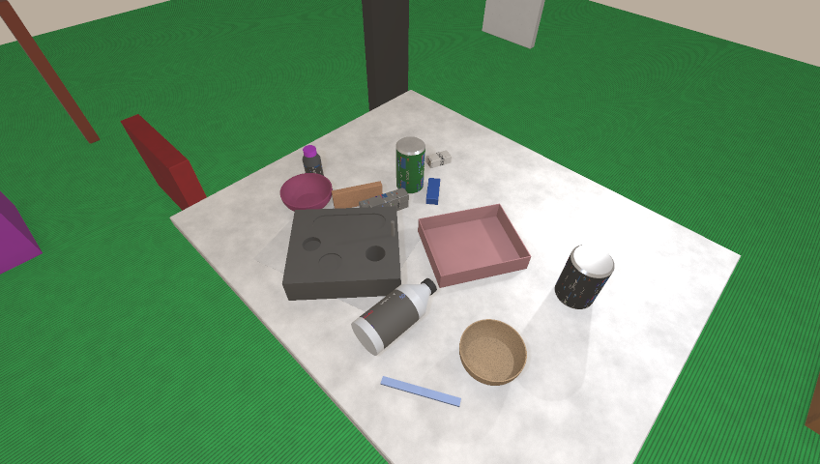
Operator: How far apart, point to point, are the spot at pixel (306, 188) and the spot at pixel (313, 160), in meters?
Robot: 0.07 metres
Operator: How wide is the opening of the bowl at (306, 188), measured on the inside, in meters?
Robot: 0.11 metres
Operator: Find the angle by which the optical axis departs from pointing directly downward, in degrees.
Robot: 42°
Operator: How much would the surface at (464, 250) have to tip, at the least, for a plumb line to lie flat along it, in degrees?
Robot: 90°
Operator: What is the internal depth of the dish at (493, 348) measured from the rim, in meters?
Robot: 0.04 metres
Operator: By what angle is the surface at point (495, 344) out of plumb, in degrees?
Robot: 88°
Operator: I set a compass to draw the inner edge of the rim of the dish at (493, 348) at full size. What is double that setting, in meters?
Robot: 0.11 metres
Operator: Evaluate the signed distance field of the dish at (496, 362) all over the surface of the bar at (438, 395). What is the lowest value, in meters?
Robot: 0.04 metres
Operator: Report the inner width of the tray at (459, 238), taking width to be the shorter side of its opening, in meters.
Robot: 0.15 metres
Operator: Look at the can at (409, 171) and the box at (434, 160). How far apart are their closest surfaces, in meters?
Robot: 0.05 metres
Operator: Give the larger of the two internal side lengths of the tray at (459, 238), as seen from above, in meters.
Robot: 0.18 metres
